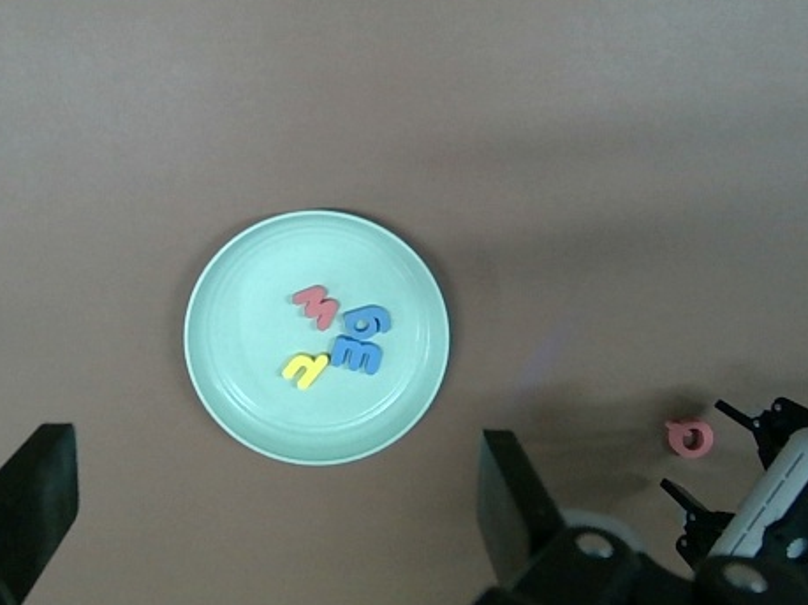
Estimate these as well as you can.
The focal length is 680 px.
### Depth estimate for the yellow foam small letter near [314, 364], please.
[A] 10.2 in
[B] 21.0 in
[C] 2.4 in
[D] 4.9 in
B

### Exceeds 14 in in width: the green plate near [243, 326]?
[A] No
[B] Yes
A

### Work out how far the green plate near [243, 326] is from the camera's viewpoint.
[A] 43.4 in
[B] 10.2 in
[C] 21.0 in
C

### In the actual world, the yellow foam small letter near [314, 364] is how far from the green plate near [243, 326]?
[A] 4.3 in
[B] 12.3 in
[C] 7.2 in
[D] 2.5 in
D

